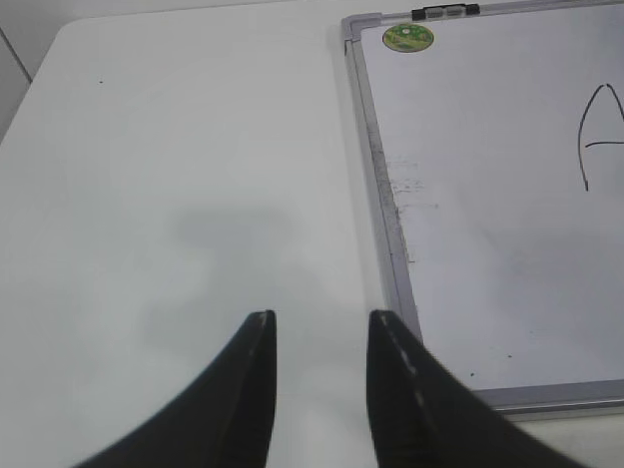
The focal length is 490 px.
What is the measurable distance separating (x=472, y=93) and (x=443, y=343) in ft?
0.850

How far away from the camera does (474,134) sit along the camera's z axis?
433 millimetres

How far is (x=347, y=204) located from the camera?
40.5 cm

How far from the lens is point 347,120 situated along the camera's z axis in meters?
0.468

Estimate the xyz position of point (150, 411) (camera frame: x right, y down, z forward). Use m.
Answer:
(-0.102, 0.112, 0.316)

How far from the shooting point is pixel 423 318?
1.097 feet

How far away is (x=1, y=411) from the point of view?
0.322m

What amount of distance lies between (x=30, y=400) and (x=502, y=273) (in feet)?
1.074

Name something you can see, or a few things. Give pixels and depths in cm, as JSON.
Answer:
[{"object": "board", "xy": [502, 204], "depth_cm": 38.5}, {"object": "white table", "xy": [173, 194], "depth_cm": 42.6}]

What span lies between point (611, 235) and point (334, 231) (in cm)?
20.2

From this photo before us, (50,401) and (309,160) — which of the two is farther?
(309,160)

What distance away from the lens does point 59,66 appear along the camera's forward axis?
0.555 metres

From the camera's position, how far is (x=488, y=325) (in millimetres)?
328

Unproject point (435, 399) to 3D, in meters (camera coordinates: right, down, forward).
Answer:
(0.020, 0.027, 0.080)

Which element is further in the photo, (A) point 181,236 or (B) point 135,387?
(A) point 181,236

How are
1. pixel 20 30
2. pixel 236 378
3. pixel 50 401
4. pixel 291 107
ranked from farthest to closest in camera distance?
pixel 20 30 > pixel 291 107 > pixel 50 401 > pixel 236 378

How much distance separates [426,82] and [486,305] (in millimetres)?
246

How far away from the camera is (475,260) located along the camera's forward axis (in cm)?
35.7
